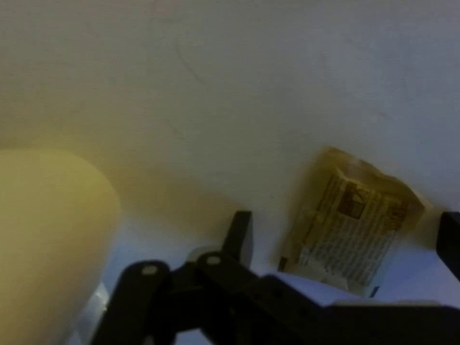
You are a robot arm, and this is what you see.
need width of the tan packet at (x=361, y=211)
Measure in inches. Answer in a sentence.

A grasp on the tan packet at (x=361, y=211) requires a jaw opening of about 1.9 inches.

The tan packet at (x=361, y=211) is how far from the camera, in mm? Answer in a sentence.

In this image, the depth of the tan packet at (x=361, y=211) is roughly 154 millimeters.

